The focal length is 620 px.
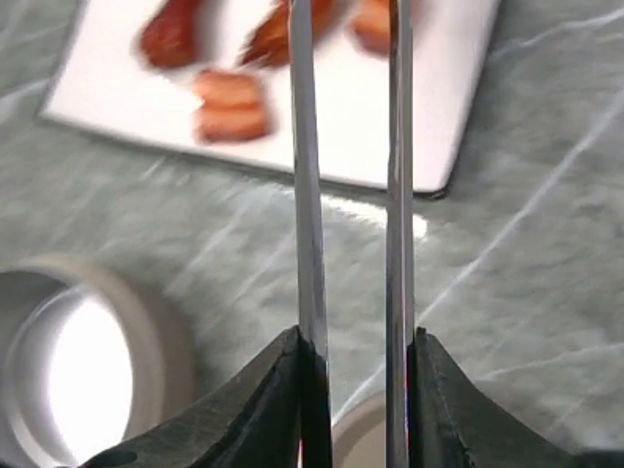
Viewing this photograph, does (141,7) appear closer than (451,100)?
No

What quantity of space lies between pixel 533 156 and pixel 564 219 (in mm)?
32

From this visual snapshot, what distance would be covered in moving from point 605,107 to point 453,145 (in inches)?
2.90

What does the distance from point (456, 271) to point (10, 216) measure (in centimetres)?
24.5

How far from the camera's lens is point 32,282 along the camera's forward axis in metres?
0.317

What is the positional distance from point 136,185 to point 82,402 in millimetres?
114

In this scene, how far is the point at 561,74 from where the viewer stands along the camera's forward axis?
0.277 meters

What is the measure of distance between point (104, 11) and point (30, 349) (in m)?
0.178

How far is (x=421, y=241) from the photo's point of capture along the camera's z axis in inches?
11.24

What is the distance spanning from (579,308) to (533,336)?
0.92 inches

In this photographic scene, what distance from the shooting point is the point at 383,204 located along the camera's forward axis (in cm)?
29.4

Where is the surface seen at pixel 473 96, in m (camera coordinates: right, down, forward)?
(0.073, -0.062, 0.278)

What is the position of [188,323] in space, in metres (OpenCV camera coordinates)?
(-0.061, 0.045, 0.316)

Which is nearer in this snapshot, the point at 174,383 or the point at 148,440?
the point at 148,440

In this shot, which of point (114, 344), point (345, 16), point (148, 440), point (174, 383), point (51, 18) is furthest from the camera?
point (51, 18)

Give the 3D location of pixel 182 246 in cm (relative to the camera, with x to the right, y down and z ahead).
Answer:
(-6.5, 0.7, 32.4)

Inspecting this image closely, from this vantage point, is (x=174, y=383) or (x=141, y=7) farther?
(x=141, y=7)

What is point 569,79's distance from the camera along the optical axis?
10.85 inches

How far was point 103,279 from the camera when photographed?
27.5 cm

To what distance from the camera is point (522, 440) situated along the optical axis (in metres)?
0.079

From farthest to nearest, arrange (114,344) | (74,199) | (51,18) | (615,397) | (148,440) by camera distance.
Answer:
(51,18), (74,199), (114,344), (615,397), (148,440)

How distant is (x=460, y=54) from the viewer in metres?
0.277

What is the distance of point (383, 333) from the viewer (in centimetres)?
28.5
